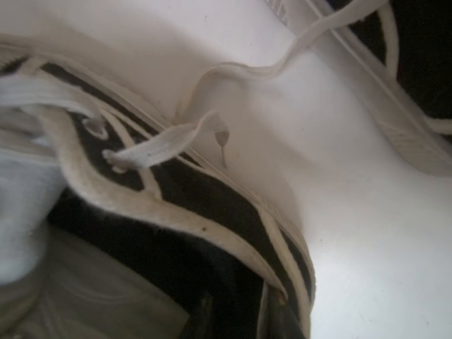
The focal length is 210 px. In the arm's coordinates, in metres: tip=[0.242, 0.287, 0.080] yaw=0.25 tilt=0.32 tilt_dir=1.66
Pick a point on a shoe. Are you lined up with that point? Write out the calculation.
Shoe: at (450, 86)
Going straight down, the gripper lands at: (231, 240)
Error right in the image ≈ 0.087 m
Error up in the image ≈ 0.090 m
Image right, in the arm's axes = (cos(yaw), sin(yaw)) = (cos(0.25), sin(0.25)) = (0.969, 0.247)
Image up, in the arm's axes = (-sin(yaw), cos(yaw)) = (-0.247, 0.969)
Move = error right × image right + error up × image up = 0.087 × (0.969, 0.247) + 0.090 × (-0.247, 0.969) = (0.062, 0.109) m
New position = tip + move = (0.242, 0.287) + (0.062, 0.109) = (0.304, 0.396) m
Distance to move = √(0.062² + 0.109²) = 0.125 m
Lined up (within 0.02 m)? 0.125 ≥ 0.02, so no
